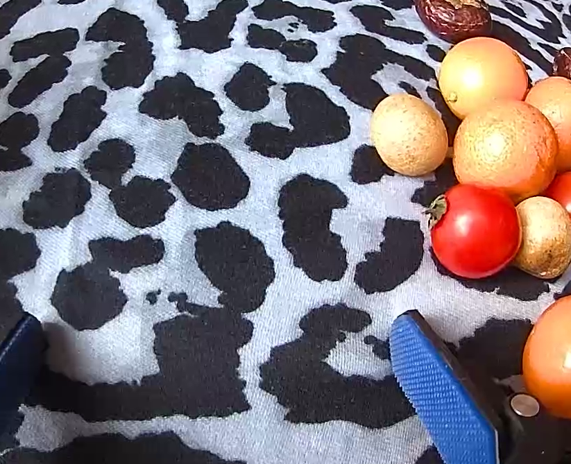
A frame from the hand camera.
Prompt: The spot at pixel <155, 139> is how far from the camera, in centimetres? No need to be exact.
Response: 14 cm

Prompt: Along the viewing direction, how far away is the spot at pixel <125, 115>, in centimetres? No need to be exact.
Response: 15 cm

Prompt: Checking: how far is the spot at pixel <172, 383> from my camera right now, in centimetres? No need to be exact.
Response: 10 cm

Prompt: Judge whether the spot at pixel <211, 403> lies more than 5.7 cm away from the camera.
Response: yes

